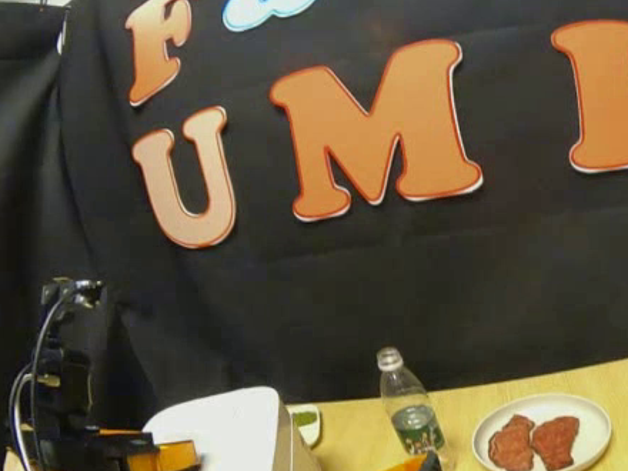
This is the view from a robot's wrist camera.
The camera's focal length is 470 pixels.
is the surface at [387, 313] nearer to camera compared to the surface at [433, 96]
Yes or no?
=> no
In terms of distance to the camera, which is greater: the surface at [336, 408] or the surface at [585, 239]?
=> the surface at [336, 408]
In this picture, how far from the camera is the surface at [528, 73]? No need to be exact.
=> 62cm
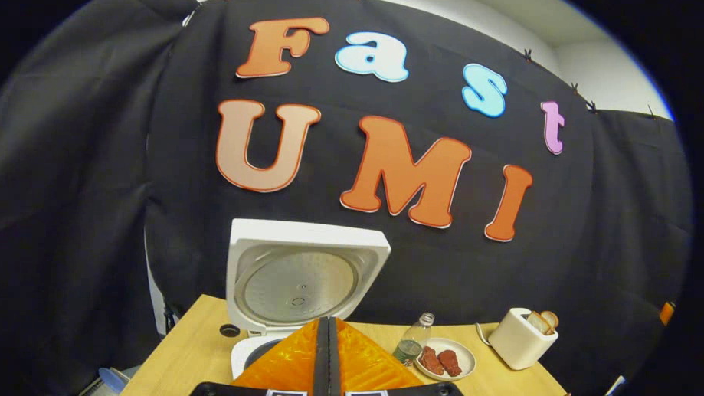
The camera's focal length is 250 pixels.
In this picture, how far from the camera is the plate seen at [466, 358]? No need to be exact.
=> 46cm
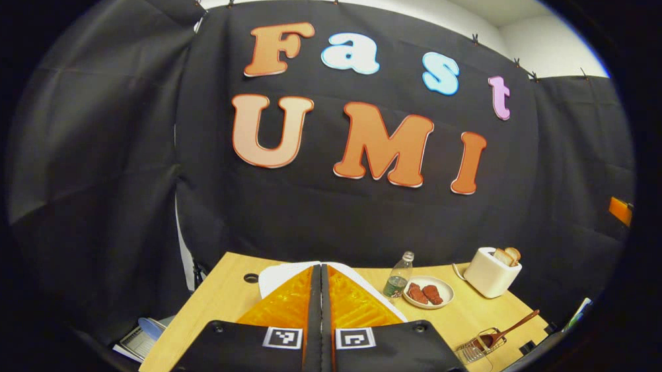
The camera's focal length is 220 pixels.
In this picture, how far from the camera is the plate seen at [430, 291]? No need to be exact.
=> 53cm
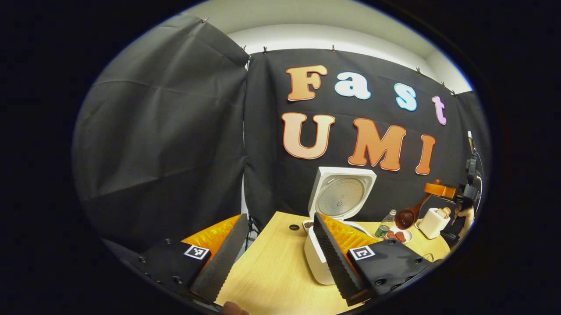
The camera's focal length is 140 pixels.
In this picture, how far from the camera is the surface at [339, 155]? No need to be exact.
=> 71cm
